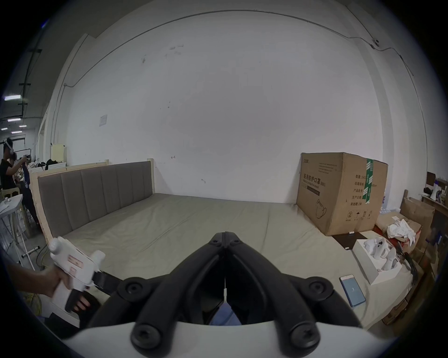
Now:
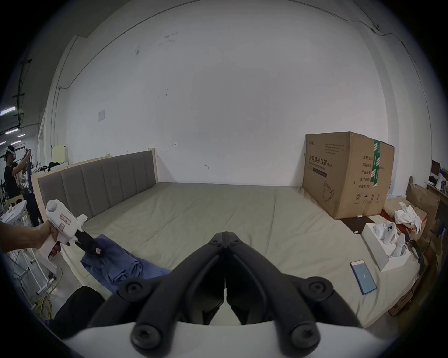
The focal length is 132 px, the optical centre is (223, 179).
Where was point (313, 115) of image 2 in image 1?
[309, 134]
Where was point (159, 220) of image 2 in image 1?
[155, 231]
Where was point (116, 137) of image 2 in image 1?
[116, 144]
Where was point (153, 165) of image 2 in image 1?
[151, 175]
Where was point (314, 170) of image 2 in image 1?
[308, 188]
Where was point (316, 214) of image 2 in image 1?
[308, 231]
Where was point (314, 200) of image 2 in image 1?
[307, 217]
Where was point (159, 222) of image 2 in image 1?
[155, 233]
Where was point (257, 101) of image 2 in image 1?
[255, 119]
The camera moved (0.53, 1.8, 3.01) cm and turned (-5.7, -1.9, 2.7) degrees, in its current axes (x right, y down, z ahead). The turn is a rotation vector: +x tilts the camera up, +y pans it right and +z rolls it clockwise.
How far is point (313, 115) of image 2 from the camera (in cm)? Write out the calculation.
Same point in image 1: (309, 134)
Lens distortion: too large to triangulate
Depth by eye: about 94.5 cm
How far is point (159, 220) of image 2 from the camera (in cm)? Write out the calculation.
Same point in image 1: (155, 231)
Lens distortion: too large to triangulate
Depth by eye: about 63.5 cm
